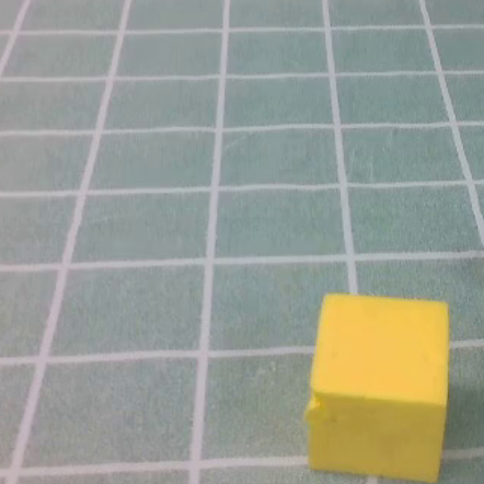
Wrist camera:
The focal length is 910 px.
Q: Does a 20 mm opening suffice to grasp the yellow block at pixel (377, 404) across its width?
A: no
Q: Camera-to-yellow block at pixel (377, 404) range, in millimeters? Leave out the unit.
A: 229
